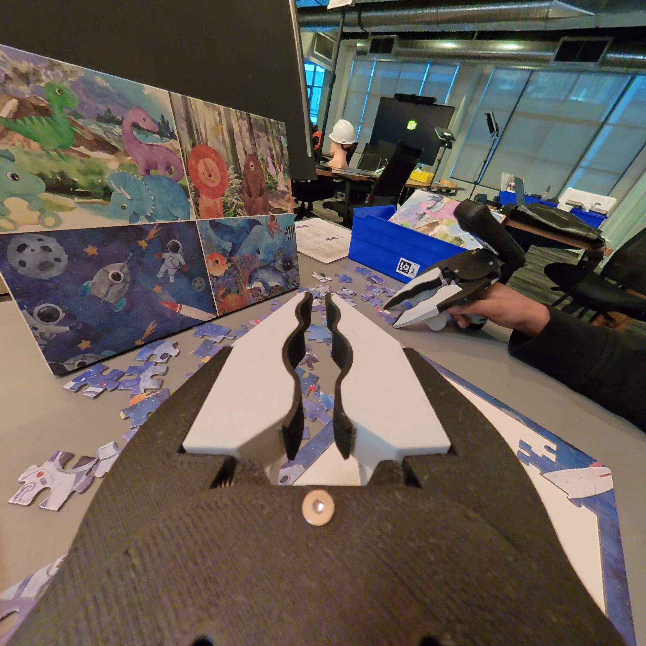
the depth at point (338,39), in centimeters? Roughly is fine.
About 183 cm.
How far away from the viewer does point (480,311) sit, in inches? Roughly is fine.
Its depth is about 15 in.
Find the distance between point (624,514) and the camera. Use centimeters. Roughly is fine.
22 cm or so.
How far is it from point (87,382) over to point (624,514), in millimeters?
Estimated: 455 mm.
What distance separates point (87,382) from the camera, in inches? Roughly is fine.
It's about 9 in away.
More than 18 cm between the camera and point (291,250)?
Yep
